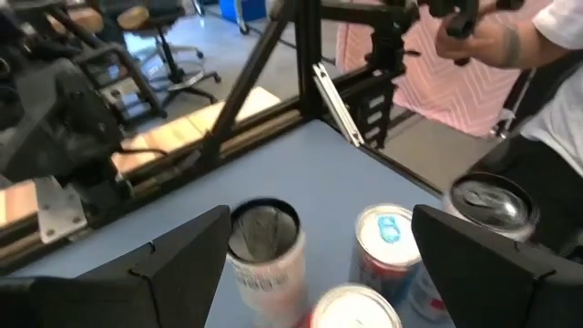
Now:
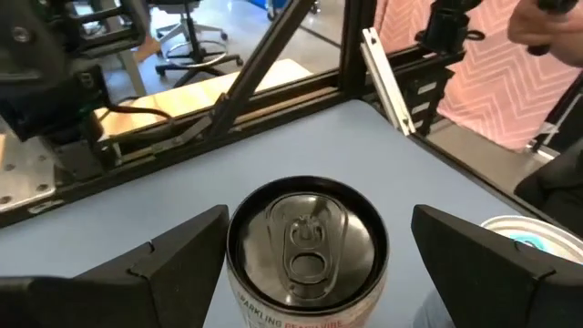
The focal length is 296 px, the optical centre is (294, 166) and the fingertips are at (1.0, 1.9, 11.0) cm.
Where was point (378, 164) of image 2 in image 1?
[335, 173]
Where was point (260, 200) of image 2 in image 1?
[238, 214]
